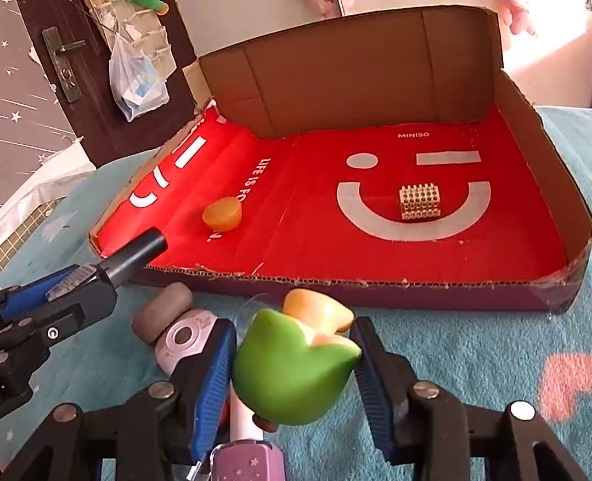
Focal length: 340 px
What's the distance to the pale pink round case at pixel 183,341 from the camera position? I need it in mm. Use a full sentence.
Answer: The distance from the camera to the pale pink round case at pixel 183,341 is 196 millimetres.
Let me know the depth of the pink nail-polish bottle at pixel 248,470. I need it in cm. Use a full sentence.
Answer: The pink nail-polish bottle at pixel 248,470 sits 13.2 centimetres from the camera.
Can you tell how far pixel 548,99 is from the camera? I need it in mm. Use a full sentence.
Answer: The camera is separated from pixel 548,99 by 1069 millimetres.
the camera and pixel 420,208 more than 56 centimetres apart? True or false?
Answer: False
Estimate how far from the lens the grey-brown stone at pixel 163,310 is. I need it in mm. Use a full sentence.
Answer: The range from the camera to the grey-brown stone at pixel 163,310 is 204 millimetres.
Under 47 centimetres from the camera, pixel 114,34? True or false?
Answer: False
